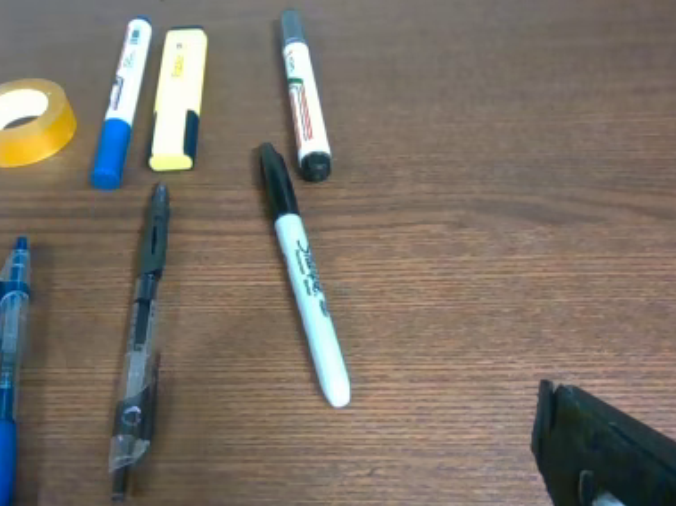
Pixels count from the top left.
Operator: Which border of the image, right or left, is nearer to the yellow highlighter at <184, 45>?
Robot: Left
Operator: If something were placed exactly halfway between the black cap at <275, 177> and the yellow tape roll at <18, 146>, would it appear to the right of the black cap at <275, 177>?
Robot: No
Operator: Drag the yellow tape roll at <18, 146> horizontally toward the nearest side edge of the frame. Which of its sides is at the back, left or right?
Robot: Right
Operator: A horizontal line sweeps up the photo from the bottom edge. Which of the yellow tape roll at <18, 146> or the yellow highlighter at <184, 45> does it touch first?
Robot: The yellow tape roll
